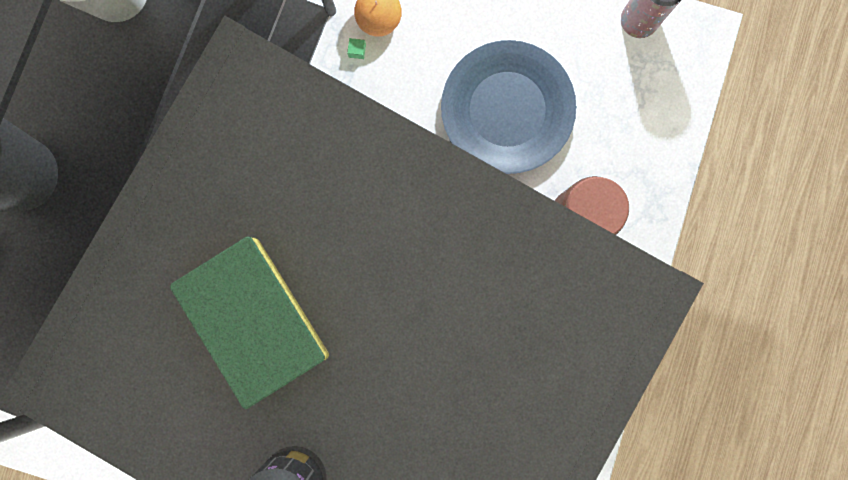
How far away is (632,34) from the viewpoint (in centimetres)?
110.1

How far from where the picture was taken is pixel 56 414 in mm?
574

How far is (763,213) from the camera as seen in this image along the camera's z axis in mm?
1817

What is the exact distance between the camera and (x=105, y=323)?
0.578 meters

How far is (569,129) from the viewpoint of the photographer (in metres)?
1.085

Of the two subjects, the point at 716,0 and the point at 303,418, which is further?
the point at 716,0

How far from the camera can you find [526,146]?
1.098 m

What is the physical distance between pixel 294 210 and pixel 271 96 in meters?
0.083

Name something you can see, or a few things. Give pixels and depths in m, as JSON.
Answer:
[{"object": "sponge", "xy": [249, 321], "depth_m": 0.549}]

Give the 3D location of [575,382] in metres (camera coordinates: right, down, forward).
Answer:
(0.105, 0.099, 0.572)

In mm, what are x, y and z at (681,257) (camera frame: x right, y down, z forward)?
(567, 39, 1814)

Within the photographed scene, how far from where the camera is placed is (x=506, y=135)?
1102 millimetres

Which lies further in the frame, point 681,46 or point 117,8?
point 681,46

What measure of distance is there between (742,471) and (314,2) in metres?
1.352

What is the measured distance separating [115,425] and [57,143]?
0.812 ft

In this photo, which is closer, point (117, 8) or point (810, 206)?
point (117, 8)

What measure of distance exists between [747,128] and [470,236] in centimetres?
144.7

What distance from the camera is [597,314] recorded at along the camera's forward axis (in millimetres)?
574
